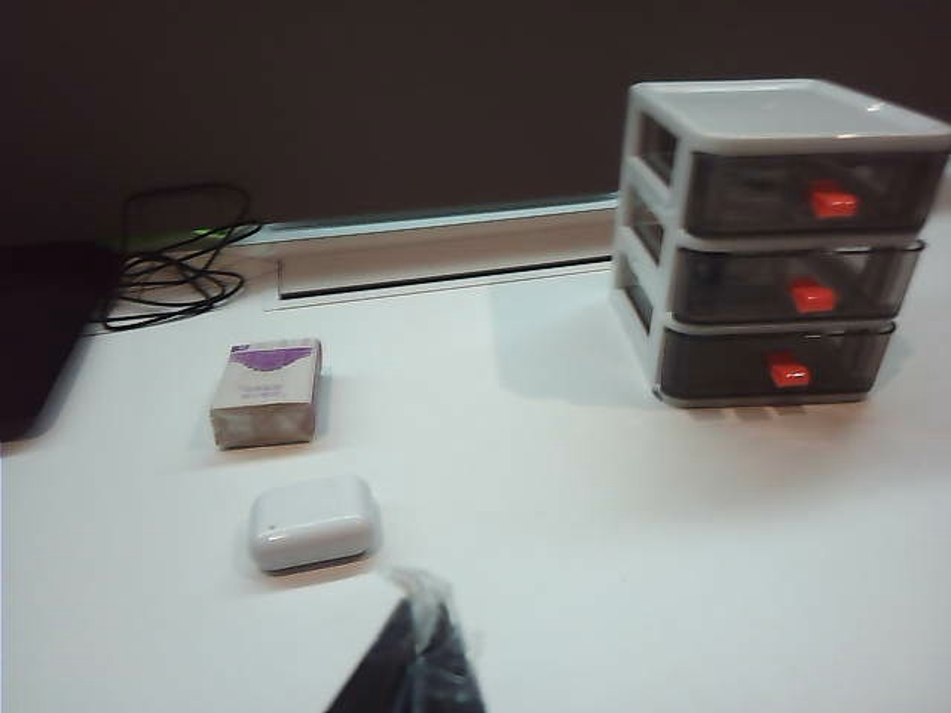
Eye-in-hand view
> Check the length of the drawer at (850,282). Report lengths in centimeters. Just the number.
12.5
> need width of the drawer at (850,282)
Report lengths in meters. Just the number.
0.039
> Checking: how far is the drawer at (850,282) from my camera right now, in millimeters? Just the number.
370
